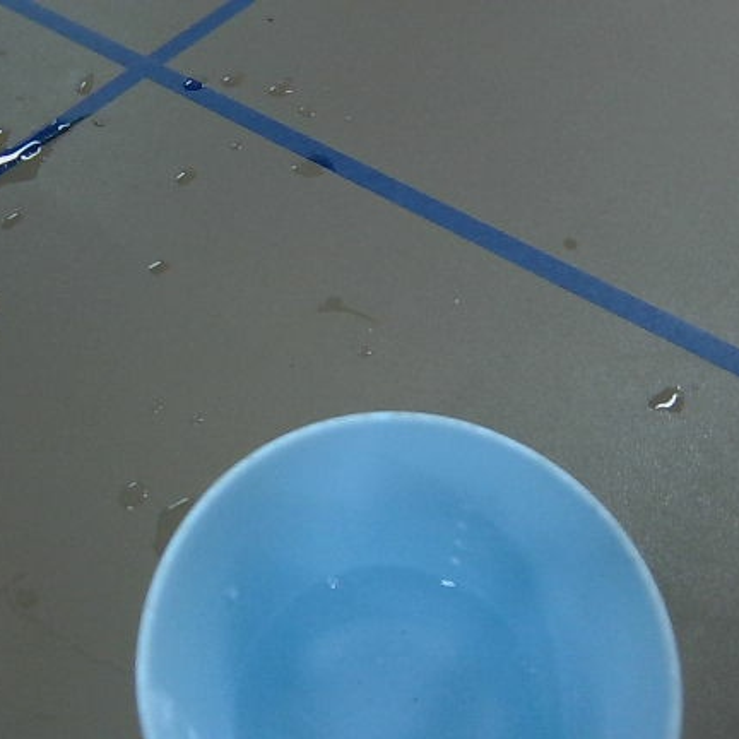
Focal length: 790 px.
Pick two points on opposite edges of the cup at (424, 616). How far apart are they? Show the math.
Actual size ≈ 7.8 cm
Edge pixels: (141, 616), (669, 616)
Apparent size = 669 − 141 = 528 px
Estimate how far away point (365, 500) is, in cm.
15.4
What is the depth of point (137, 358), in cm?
24.9
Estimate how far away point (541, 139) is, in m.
0.296
